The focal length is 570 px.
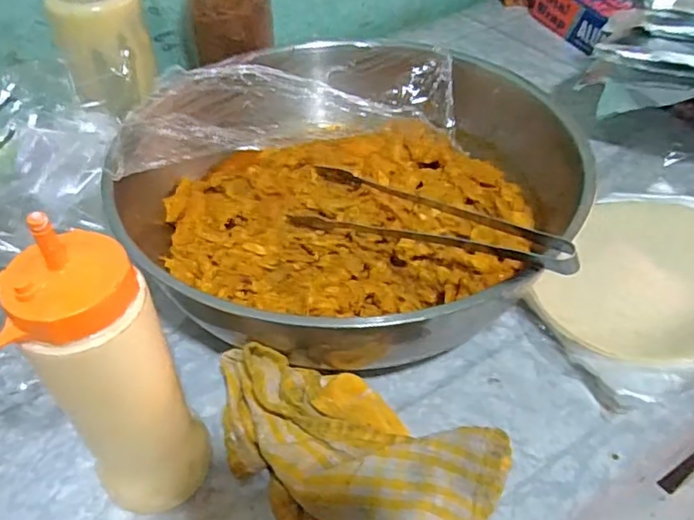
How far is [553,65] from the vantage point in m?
0.788

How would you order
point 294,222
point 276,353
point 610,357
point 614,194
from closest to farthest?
point 276,353 < point 610,357 < point 294,222 < point 614,194

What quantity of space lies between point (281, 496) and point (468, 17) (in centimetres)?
79.5

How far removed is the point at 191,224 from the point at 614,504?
1005 millimetres

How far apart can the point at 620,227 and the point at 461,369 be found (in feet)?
0.663

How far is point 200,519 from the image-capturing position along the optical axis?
36.3 centimetres

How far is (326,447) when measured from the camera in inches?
14.35

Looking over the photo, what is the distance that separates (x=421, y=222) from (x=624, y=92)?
300 millimetres

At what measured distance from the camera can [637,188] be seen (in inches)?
22.34

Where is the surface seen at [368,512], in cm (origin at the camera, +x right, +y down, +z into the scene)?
(1.3, 15.0, 33.0)

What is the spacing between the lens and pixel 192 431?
0.358 metres

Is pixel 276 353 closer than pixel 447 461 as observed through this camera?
No

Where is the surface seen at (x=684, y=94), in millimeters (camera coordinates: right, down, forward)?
(317, -155, 569)

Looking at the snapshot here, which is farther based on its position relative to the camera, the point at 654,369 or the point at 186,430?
the point at 654,369

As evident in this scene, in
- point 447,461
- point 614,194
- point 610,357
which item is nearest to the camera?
point 447,461

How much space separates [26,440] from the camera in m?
0.404

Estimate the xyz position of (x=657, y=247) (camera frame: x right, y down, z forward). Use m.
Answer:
(0.263, -0.010, 0.505)

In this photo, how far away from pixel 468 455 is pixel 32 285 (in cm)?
25.9

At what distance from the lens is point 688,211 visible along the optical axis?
0.529 m

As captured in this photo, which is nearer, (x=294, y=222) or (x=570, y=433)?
(x=570, y=433)

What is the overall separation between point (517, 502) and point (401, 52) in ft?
1.357

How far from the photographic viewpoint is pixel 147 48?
53.4 centimetres

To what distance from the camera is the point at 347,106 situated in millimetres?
551
